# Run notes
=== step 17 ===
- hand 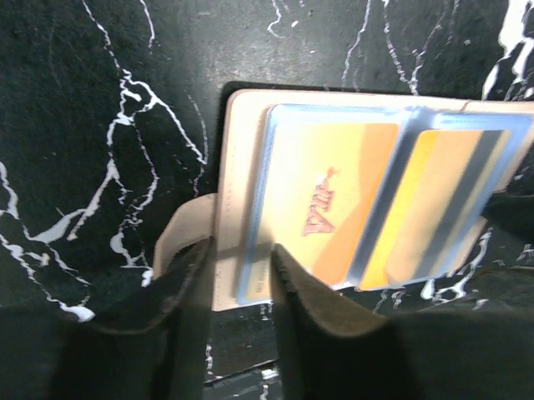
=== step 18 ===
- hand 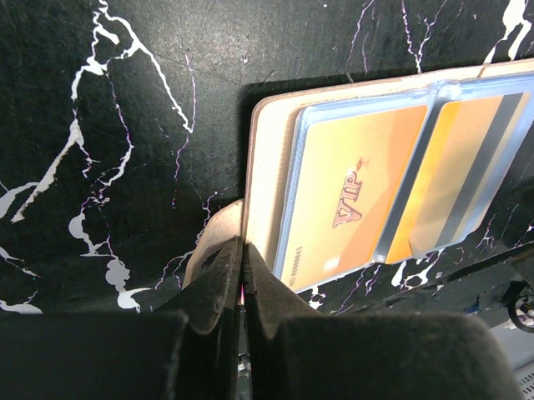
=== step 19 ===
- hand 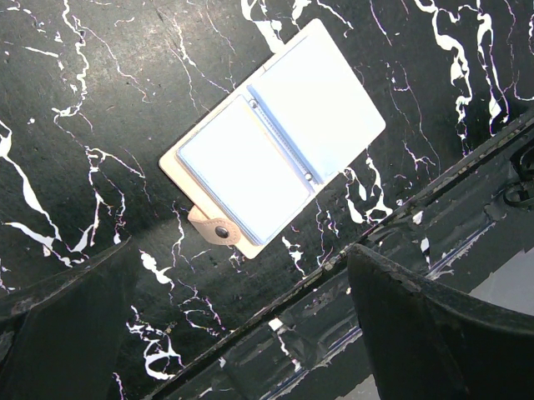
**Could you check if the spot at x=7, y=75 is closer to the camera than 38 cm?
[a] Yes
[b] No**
a

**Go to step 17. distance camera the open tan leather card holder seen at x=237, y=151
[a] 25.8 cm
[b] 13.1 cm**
b

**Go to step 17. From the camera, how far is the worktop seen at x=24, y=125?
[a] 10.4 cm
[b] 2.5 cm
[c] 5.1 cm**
a

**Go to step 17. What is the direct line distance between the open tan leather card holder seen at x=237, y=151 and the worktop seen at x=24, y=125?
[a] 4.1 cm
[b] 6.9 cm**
b

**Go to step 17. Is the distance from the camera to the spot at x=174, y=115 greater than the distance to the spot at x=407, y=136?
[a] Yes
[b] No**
b

